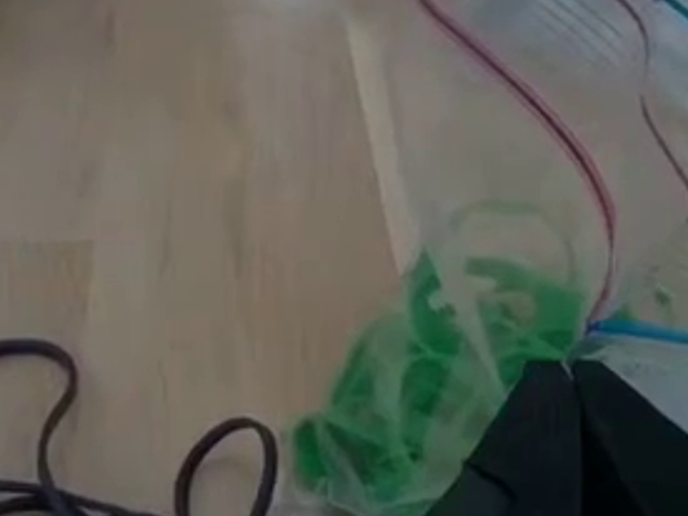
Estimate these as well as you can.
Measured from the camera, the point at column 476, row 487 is 6.9 centimetres away.
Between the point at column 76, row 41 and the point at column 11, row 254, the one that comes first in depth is the point at column 11, row 254.
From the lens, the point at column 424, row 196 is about 27.2 centimetres away.
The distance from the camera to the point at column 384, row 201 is 27.1 centimetres.
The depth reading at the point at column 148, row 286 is 24.3 centimetres.
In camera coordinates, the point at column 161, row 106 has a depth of 29.4 centimetres.
